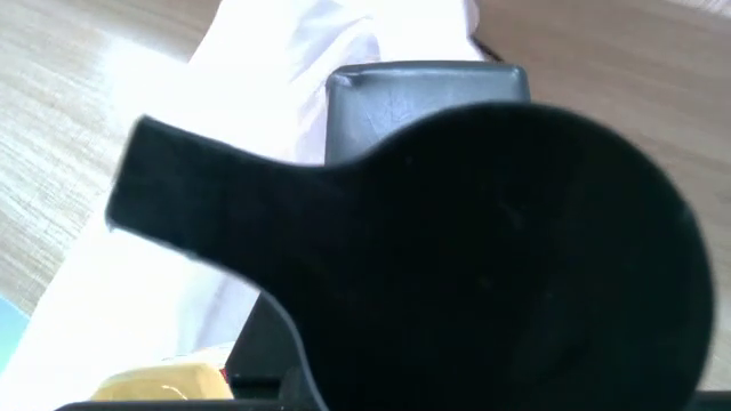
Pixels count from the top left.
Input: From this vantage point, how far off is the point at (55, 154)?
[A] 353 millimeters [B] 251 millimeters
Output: [A] 353 millimeters
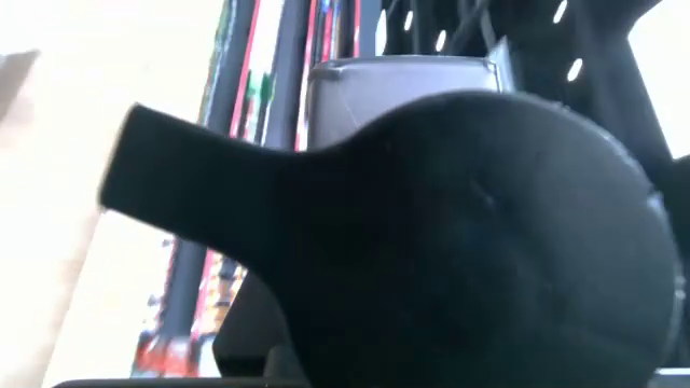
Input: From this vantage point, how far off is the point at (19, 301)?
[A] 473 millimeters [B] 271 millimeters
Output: [A] 473 millimeters
